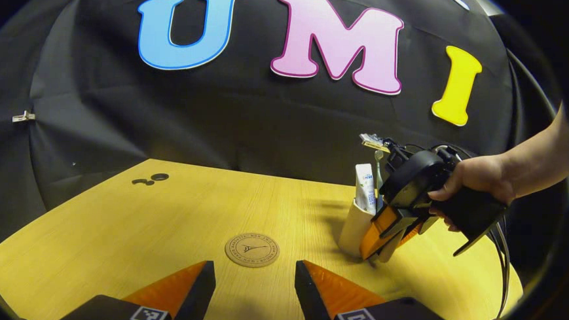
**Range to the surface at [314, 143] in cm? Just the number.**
59.1

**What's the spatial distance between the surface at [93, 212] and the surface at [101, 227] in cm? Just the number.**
7.0

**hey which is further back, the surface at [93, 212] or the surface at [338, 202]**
surface at [338, 202]

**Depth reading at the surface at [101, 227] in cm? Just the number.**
25.2

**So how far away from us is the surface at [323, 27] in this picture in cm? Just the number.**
43.8

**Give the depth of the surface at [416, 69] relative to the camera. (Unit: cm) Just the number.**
47.4

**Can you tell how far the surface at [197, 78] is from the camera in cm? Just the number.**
48.6

